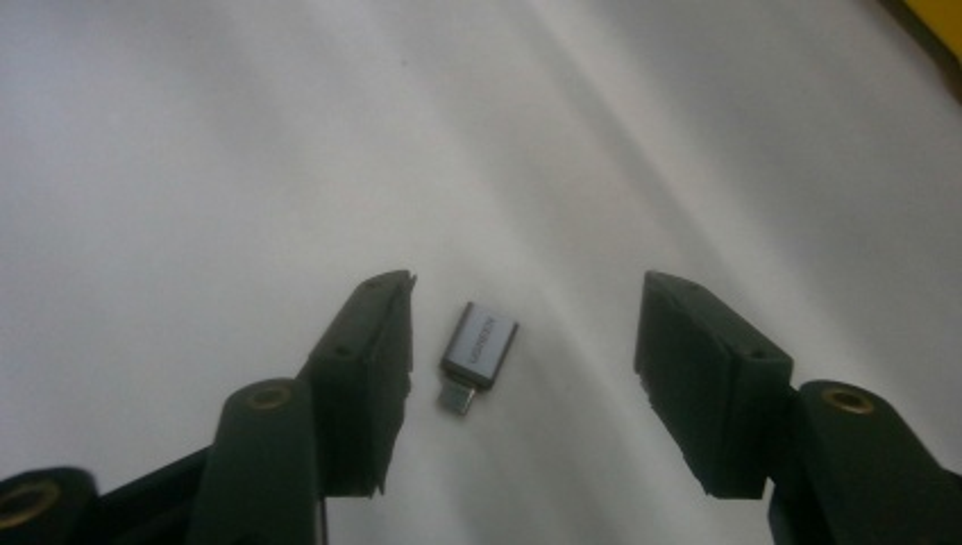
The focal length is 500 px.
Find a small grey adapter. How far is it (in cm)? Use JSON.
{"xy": [479, 346], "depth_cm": 12.6}
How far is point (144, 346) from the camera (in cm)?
12.5
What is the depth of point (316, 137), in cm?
14.4
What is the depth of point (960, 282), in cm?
14.7
